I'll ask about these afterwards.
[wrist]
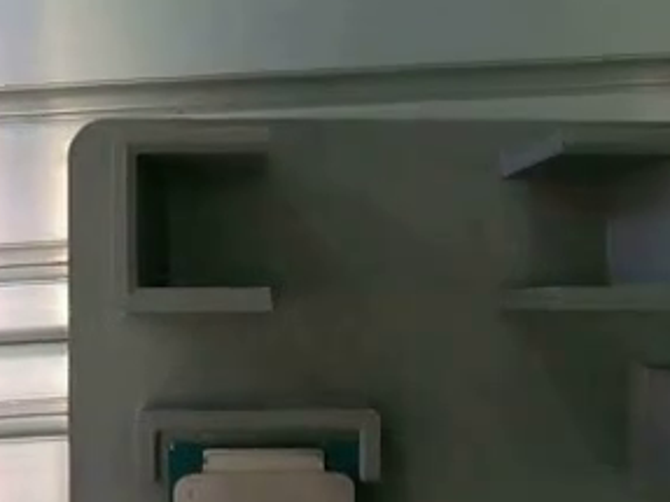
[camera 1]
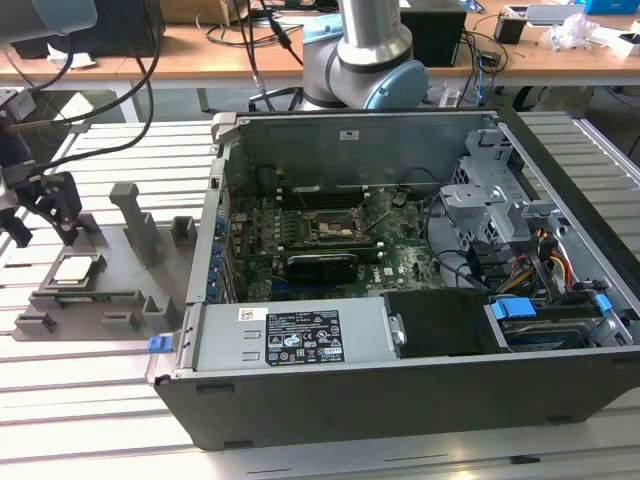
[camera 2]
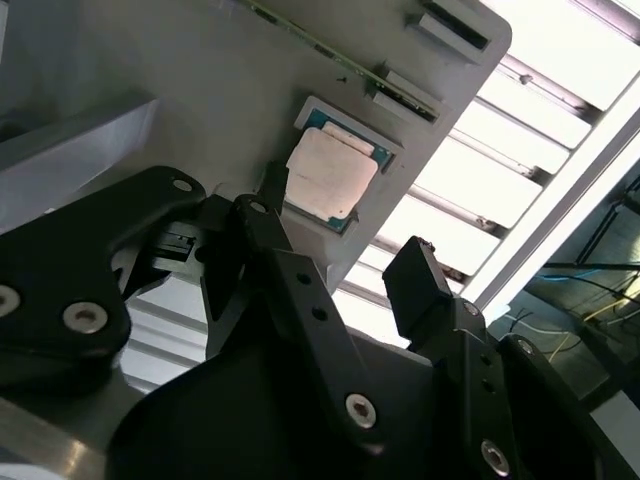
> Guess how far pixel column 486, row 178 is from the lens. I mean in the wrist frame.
The depth is 239 mm.
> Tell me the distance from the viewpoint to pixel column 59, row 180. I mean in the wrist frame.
The depth is 230 mm.
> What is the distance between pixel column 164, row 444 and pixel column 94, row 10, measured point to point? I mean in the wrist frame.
Around 111 mm.
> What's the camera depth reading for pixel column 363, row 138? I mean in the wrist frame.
Roughly 236 mm.
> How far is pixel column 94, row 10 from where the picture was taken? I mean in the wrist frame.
That's 233 mm.
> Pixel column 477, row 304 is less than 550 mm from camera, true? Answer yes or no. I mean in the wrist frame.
Yes.
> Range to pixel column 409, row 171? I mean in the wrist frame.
Looks like 237 mm.
